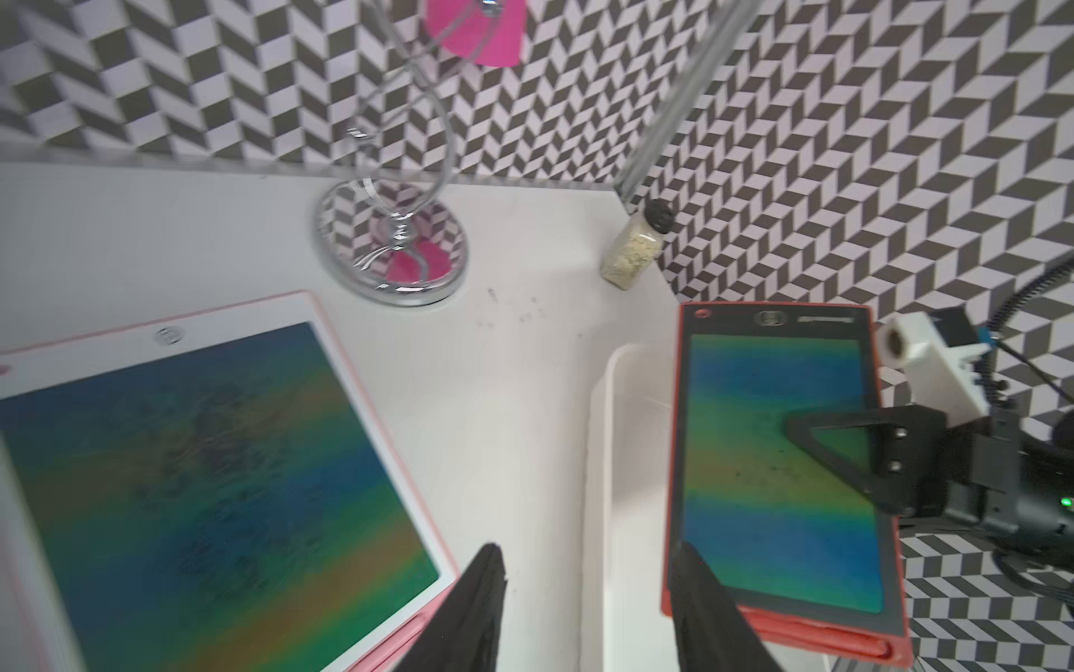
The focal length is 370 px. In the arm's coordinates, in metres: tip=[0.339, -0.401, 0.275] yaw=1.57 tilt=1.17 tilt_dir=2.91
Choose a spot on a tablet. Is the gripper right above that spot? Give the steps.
Tablet: at (218, 533)
Going straight down, the gripper lands at: (400, 623)
Offset right in the image ≈ -0.125 m
Offset up in the image ≈ 0.043 m
Image right, in the arm's axes = (cos(yaw), sin(yaw)) = (cos(1.57), sin(1.57)) = (0.001, 1.000)
Image up, in the arm's axes = (-sin(yaw), cos(yaw)) = (-1.000, 0.001)
Move = offset right × image right + offset up × image up = -0.125 × (0.001, 1.000) + 0.043 × (-1.000, 0.001) = (-0.043, -0.125) m
Goal = tip + move = (0.339, -0.401) + (-0.043, -0.125) = (0.296, -0.526) m
Distance to move = √((-0.043)² + (-0.125)²) = 0.132 m
Lined up (within 0.02 m)? 0.132 ≥ 0.02, so no
